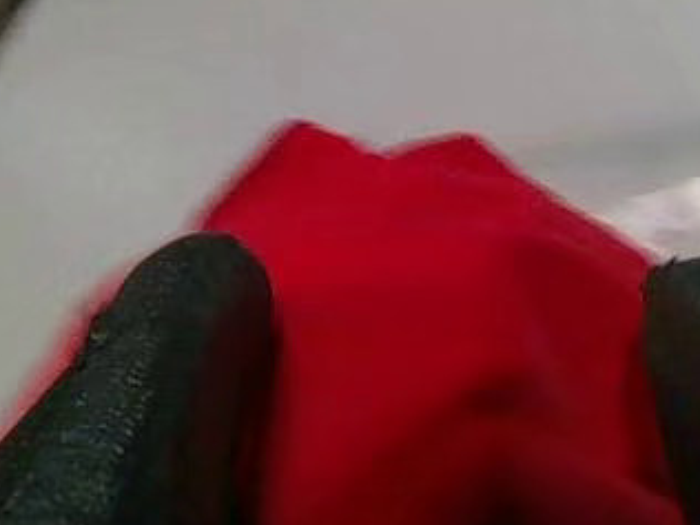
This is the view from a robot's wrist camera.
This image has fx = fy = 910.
Is the camera more than 5 centimeters away from the small red cloth at (417, 258)? Answer yes or no.
Yes.
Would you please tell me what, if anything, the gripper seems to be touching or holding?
The gripper appears to be touching or holding some red fabric between its dark fingers.
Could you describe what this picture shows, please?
A close-up view shows a piece of red fabric between two dark, textured gripper fingers, with a plain pale grey surface behind it.
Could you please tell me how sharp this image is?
Quite blurry and soft
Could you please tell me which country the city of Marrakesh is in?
Morocco
